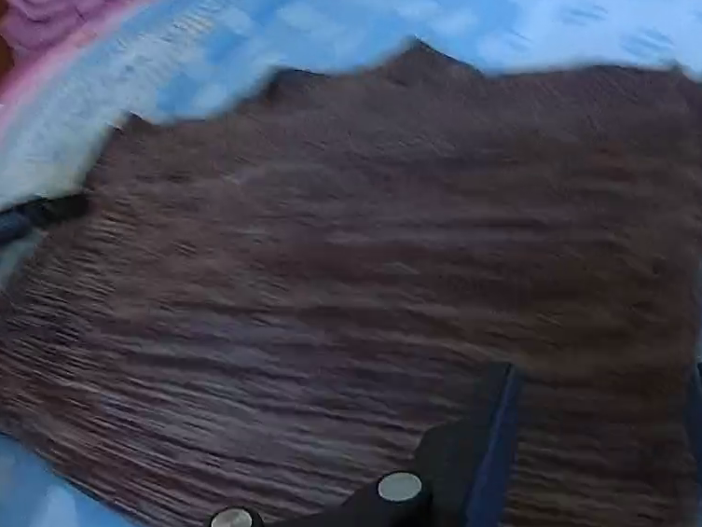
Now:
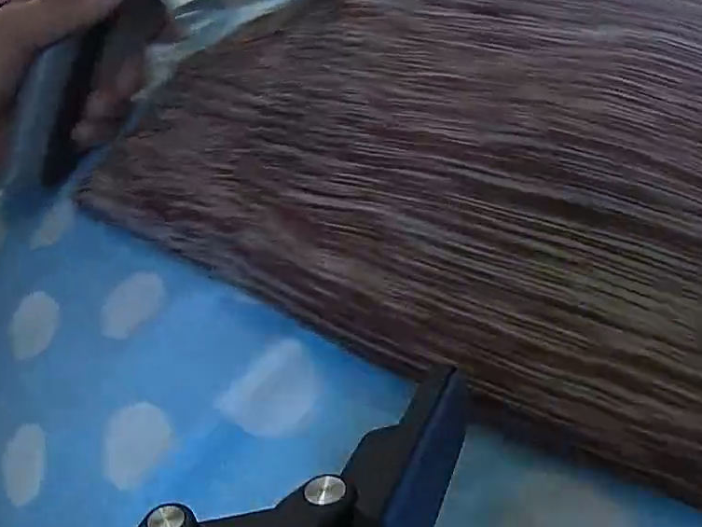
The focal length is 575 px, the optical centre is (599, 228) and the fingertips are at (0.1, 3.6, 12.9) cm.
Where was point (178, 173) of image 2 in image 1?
[8, 381]
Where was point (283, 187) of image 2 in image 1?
[52, 378]
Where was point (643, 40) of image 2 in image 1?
[262, 176]
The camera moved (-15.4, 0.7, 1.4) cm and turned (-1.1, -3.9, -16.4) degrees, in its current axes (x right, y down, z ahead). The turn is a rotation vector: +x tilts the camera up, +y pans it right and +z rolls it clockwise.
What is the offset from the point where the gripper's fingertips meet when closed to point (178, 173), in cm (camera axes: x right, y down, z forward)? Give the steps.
In image 1: (8, 381)
Lens distortion: too large to triangulate
Depth by eye ≈ 18.6 cm
Right of the camera ≈ -17.1 cm
Down from the camera ≈ -2.2 cm
From the fingertips = (right, down, depth) - fingertips = (-17.1, -2.2, 18.6) - (0.1, 3.6, 12.9) = (-17.2, -5.8, 5.7) cm
Would the fingertips close on that exact spot? no
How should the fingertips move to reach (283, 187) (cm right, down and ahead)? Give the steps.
In image 1: (52, 378)
Lens distortion: too large to triangulate
Depth by eye ≈ 18.1 cm
Right of the camera ≈ -11.2 cm
Down from the camera ≈ -1.5 cm
From the fingertips = (right, down, depth) - fingertips = (-11.2, -1.5, 18.1) - (0.1, 3.6, 12.9) = (-11.3, -5.1, 5.2) cm
Would the fingertips close on that exact spot? no
